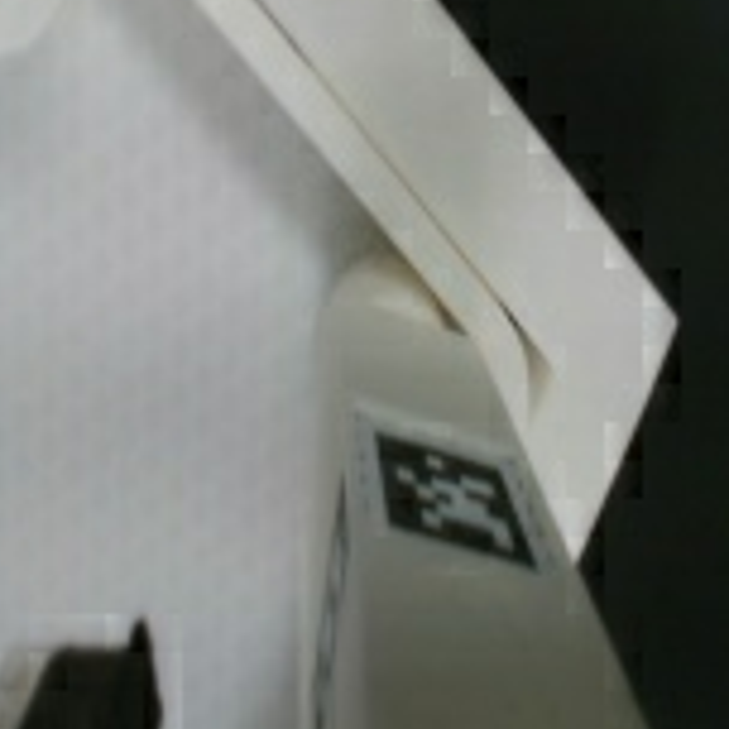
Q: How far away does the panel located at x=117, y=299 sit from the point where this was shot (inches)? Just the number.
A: 7.2
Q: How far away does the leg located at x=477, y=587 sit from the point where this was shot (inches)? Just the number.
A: 3.6
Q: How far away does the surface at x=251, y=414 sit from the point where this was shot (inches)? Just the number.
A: 7.4
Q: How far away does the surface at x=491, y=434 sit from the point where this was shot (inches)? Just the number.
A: 5.0
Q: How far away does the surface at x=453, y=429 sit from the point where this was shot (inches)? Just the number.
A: 4.9
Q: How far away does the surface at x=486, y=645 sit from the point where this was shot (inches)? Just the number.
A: 3.3
